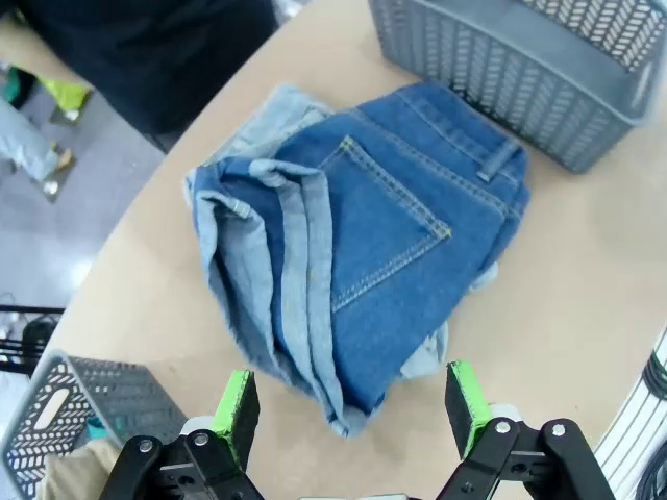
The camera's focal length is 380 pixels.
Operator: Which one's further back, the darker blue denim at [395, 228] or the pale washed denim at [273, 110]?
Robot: The pale washed denim.
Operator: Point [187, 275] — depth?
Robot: Roughly 39.8 centimetres.
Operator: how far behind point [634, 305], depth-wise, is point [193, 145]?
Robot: Roughly 13.7 centimetres.
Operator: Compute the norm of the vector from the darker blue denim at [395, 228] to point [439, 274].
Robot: Roughly 5.0 centimetres.
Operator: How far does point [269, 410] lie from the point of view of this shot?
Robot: Roughly 34.9 centimetres.
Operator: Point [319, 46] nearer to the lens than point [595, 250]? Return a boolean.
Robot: False
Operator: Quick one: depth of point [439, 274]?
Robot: Roughly 27.5 centimetres.
